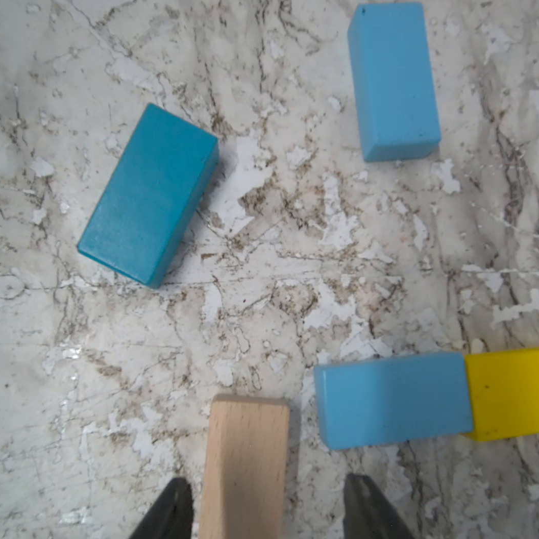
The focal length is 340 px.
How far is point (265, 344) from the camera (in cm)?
14.3
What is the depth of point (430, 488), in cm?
14.4
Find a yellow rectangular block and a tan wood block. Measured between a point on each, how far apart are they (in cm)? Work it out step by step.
Yellow rectangular block: at (535, 390), depth ≈ 13.5 cm
Tan wood block: at (243, 496), depth ≈ 12.4 cm
Gap in the image plane ≈ 12.0 cm
Depth gap = 13.5 - 12.4 = 1.1 cm
Distance = √(gap in the image plane² + depth gap²) = √(12.0² + 1.1²) = 12.1 cm
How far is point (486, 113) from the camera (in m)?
0.159
